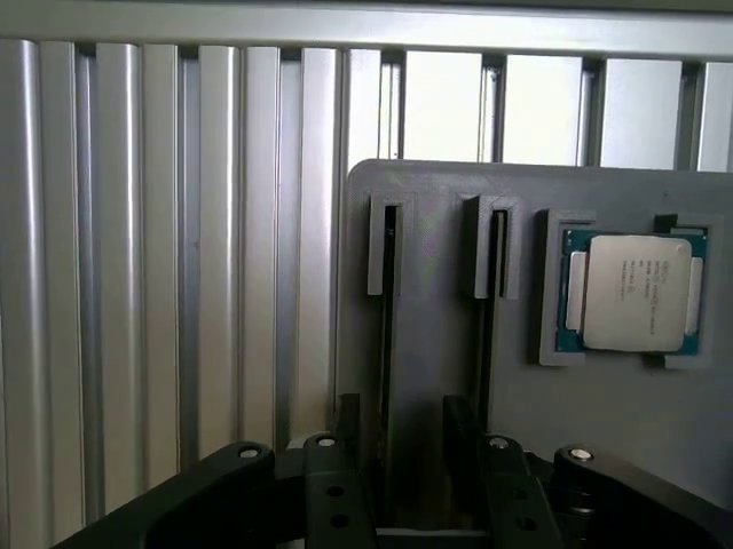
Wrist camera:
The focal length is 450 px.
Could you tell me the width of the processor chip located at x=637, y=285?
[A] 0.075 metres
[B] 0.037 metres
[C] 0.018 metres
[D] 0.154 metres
[B]

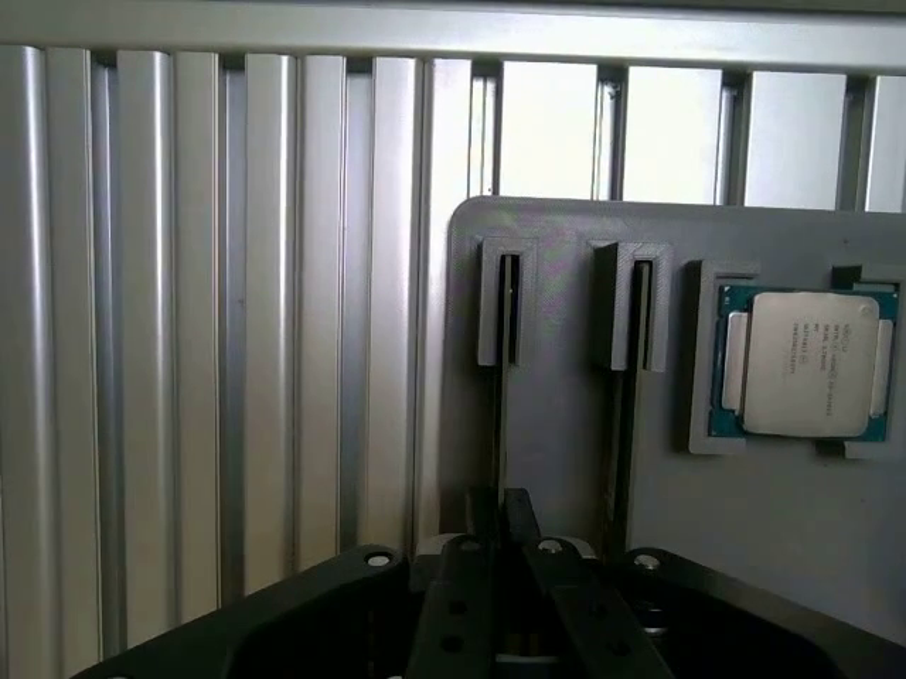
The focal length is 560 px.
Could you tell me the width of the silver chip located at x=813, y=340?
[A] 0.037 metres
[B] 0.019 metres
[A]

